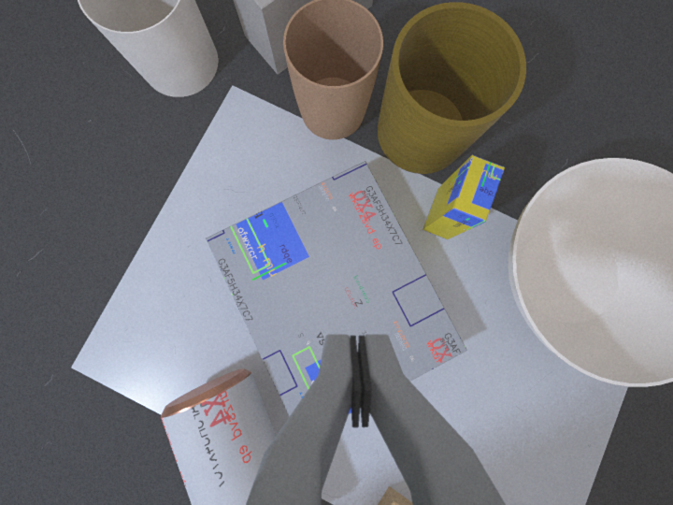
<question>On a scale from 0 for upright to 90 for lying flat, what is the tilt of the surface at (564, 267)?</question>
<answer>about 90°</answer>
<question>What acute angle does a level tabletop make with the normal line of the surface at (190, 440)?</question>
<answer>about 77°</answer>
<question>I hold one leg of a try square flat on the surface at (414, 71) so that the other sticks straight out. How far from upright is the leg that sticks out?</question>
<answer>about 88°</answer>
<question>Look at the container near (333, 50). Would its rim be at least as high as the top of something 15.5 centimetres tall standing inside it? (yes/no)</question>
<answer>no</answer>
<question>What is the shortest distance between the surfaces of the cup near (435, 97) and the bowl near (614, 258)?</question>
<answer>about 5.7 centimetres</answer>
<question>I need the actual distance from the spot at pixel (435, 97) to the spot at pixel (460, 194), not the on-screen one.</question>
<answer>about 13.3 centimetres</answer>
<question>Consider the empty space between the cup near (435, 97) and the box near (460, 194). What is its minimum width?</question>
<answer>about 1.3 centimetres</answer>
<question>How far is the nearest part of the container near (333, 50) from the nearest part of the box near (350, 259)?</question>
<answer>about 3.5 centimetres</answer>
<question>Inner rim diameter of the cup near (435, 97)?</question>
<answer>about 8.0 centimetres</answer>
